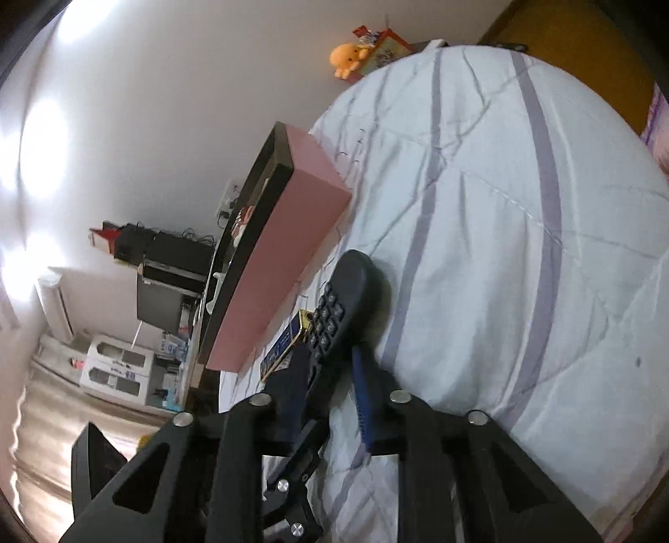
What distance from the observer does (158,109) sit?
2.735 feet

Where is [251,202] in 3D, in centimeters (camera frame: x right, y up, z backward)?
(-12.5, 13.5, -38.5)

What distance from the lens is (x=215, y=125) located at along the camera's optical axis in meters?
0.995

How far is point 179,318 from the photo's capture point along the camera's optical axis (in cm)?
156.1

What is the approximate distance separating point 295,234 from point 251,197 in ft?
0.768

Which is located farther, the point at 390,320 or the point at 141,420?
the point at 141,420

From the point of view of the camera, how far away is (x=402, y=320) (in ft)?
0.332

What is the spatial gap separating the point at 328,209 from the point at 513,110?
140mm

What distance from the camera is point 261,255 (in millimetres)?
202

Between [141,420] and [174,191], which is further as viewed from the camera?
[141,420]

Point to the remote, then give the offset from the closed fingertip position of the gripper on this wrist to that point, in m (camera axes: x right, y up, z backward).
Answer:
(338, 308), offset (0.003, 0.026, 0.013)

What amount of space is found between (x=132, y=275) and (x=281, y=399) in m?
1.940

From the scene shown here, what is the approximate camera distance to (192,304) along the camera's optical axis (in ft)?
5.169

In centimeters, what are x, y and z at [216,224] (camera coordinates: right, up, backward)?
(-65.9, 36.1, -137.5)

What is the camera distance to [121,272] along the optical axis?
1400 millimetres

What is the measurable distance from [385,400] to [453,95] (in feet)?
0.501

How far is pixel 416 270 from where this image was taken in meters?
0.102

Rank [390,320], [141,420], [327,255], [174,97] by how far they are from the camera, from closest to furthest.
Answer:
[390,320]
[327,255]
[174,97]
[141,420]
